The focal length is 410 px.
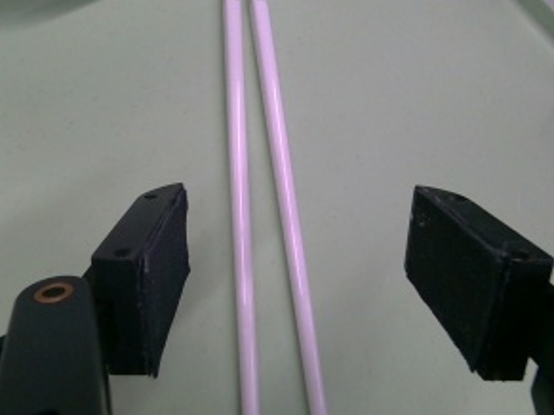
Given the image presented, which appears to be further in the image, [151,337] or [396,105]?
[396,105]

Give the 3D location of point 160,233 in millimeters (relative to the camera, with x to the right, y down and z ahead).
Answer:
(-22, 5, 78)

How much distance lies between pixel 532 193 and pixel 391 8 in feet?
0.400

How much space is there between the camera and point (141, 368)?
0.231 feet

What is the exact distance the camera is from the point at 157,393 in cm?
11.8

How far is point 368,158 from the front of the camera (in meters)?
0.182

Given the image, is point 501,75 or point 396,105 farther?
point 501,75

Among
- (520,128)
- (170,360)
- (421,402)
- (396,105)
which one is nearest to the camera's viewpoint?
(170,360)

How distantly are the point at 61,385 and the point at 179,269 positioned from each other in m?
0.045

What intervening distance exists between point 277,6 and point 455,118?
10.5 centimetres

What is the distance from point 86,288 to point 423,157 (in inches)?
6.59

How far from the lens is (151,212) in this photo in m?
0.084

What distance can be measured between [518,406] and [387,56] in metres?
0.166

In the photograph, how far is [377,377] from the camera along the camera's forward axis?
14.8 cm

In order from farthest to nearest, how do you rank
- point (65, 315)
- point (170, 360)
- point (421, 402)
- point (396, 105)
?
point (396, 105)
point (421, 402)
point (170, 360)
point (65, 315)

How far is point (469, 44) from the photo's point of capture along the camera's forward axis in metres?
0.241

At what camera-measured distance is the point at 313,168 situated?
16.8 centimetres

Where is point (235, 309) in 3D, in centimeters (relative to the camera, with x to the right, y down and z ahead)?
(-1.4, 3.4, 13.6)

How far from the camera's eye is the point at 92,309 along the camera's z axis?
6.2cm

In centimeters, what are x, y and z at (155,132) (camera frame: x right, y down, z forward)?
(-4.4, -2.7, 14.6)

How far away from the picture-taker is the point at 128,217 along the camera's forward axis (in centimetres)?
8.2

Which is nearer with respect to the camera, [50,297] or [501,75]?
[50,297]

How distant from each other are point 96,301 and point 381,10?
21.2cm
